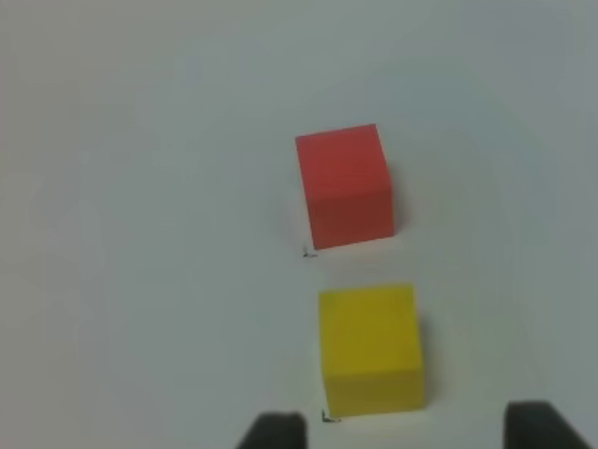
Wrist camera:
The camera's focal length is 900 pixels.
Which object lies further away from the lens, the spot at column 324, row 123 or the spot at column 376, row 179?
spot at column 324, row 123
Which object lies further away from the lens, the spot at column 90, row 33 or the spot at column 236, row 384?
spot at column 90, row 33
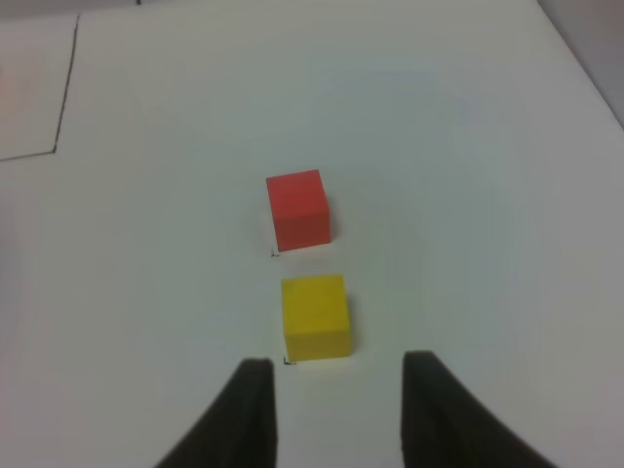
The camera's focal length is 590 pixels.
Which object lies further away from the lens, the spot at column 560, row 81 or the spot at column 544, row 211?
spot at column 560, row 81
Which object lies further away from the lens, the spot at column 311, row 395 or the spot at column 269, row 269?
spot at column 269, row 269
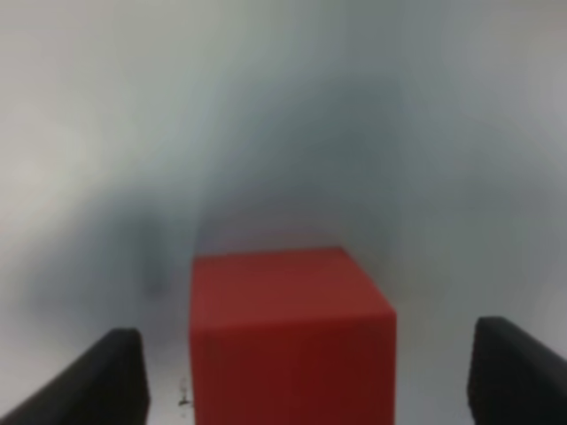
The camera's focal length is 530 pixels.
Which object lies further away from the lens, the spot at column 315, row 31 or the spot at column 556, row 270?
spot at column 556, row 270
